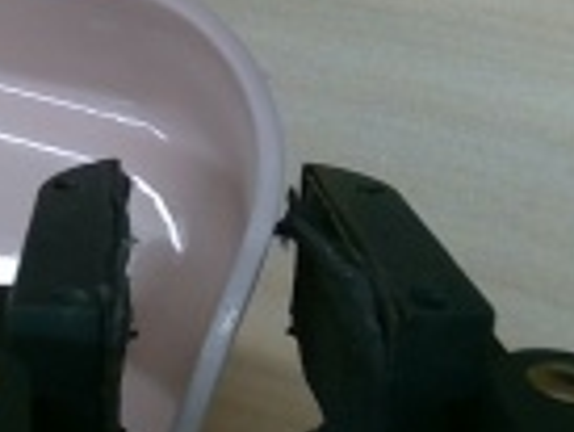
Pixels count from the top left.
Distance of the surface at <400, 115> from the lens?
~19.6cm.
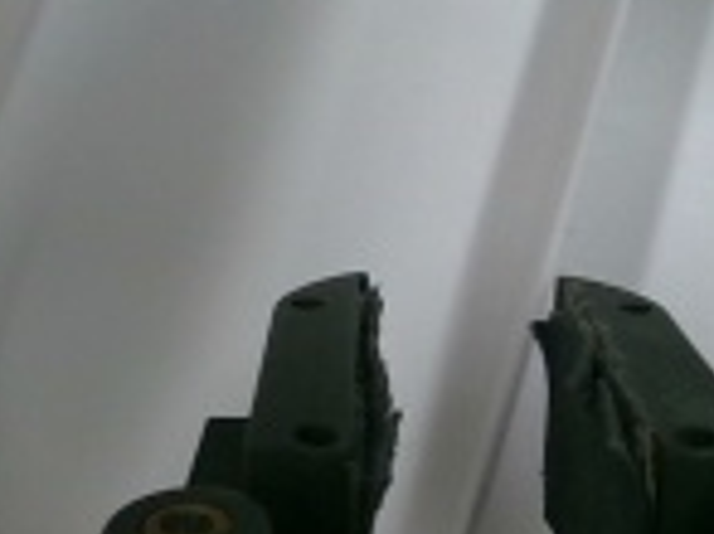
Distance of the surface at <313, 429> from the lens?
~8.3cm.
